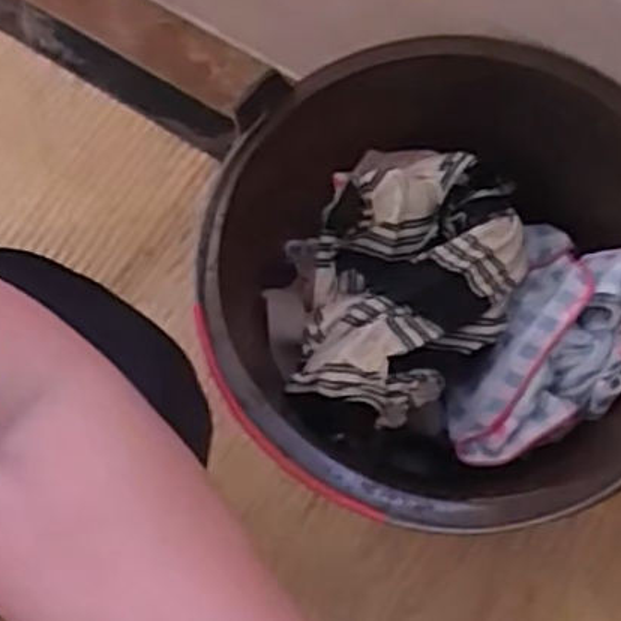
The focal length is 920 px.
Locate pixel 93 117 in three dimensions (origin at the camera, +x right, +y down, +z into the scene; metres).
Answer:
(-0.158, -0.141, 0.676)

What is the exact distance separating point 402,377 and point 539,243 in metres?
0.14

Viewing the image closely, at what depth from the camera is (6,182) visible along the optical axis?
66.9 centimetres

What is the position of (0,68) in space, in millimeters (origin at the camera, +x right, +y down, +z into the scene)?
(-226, -177, 682)

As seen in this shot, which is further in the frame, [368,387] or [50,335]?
[368,387]

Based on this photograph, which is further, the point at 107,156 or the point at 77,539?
the point at 107,156

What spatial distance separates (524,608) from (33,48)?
53.0 centimetres

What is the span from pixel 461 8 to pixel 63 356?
332 millimetres

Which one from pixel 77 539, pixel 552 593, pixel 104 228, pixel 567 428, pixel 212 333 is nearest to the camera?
pixel 77 539

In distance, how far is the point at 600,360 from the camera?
1.642 ft

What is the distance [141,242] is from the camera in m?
0.66

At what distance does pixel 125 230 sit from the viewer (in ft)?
2.17

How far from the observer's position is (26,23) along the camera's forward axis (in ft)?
2.35

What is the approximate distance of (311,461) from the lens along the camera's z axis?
445 mm

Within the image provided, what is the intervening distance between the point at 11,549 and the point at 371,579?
13.23 inches

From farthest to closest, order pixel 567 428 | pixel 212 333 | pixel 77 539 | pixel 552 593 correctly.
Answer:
pixel 552 593, pixel 567 428, pixel 212 333, pixel 77 539

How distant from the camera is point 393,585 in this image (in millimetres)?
587

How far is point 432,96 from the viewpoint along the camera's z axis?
1.665ft

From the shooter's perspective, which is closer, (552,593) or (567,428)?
(567,428)

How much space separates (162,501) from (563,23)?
32.9 centimetres

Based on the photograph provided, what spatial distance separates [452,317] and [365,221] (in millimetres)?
76

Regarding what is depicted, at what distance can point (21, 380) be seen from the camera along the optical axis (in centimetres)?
28.1

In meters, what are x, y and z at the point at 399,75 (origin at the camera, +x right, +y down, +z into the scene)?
(0.049, -0.129, 0.499)
